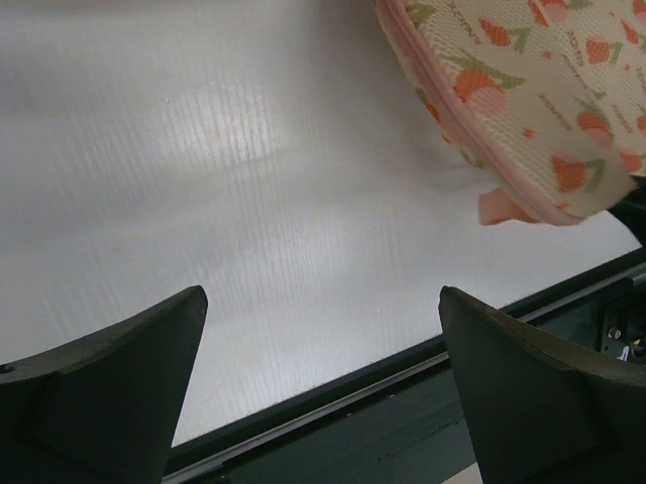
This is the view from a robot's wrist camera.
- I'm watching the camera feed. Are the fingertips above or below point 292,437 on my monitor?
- The fingertips appear above point 292,437 in the picture.
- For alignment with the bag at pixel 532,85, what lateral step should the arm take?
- 9.9 cm right.
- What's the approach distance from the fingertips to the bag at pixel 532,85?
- That'd be 9.5 cm.
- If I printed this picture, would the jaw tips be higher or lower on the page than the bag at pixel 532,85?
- The jaw tips are lower in the picture.
